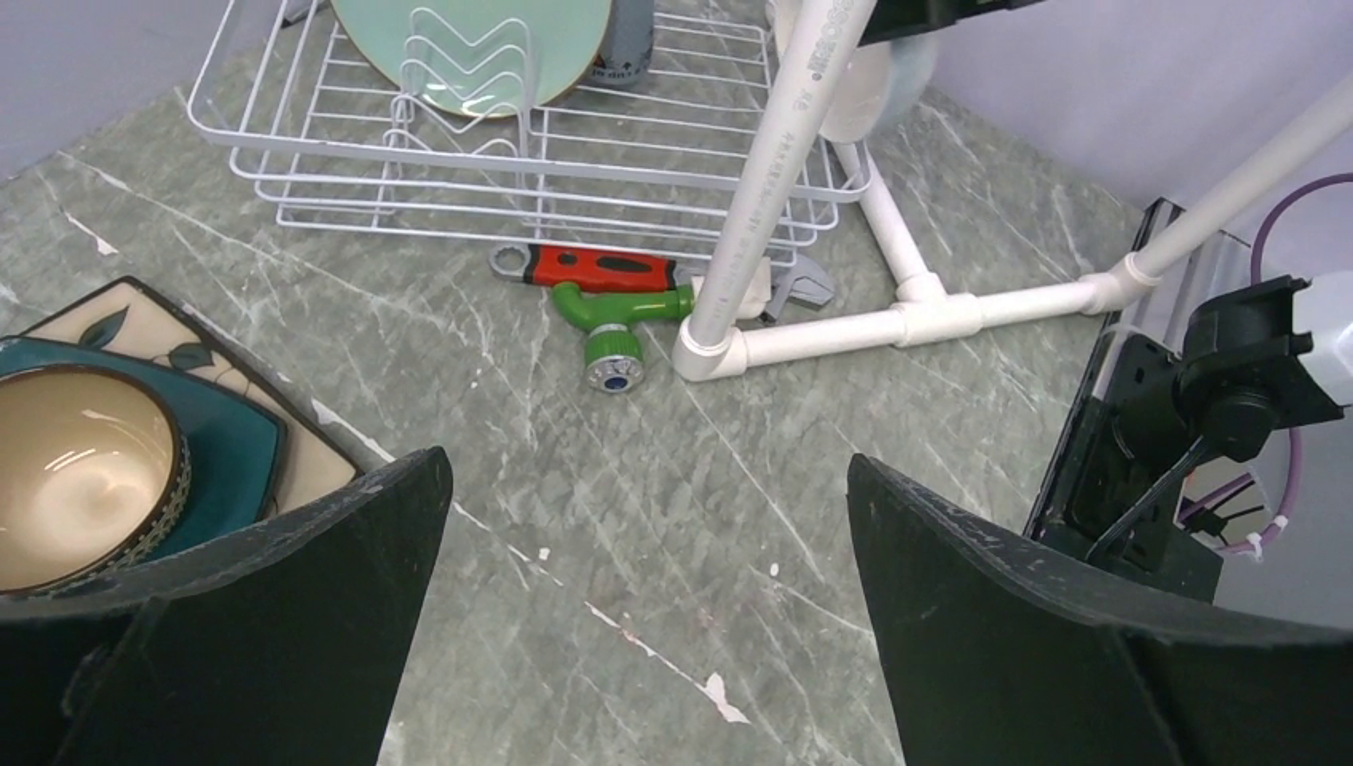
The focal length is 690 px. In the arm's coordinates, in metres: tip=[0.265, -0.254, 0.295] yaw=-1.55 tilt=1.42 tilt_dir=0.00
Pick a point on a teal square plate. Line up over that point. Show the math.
Teal square plate: pixel (232, 430)
Going straight down, the gripper lands at: (583, 667)
Gap right in the picture ≈ -0.207 m
Gap up in the picture ≈ 0.108 m
Picture right, in the arm's axes = (cos(yaw), sin(yaw)) = (cos(-1.55), sin(-1.55)) = (0.021, -1.000)
Picture up, in the arm's axes = (-sin(yaw), cos(yaw)) = (1.000, 0.021)
Move = gap right × picture right + gap up × picture up = -0.207 × (0.021, -1.000) + 0.108 × (1.000, 0.021) = (0.104, 0.209) m
Goal = tip + move = (0.265, -0.254) + (0.104, 0.209) = (0.369, -0.045) m
Length of the move = √(0.104² + 0.209²) = 0.233 m
Lined up already (within 0.02 m)? 0.233 ≥ 0.02, so no
